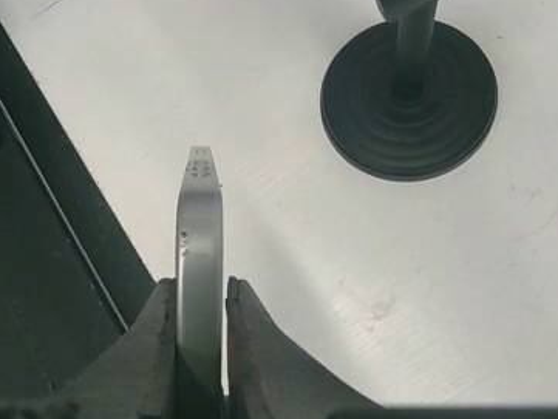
Is a stand in the frame? Answer yes or no.
yes
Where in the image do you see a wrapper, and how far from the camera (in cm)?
not found
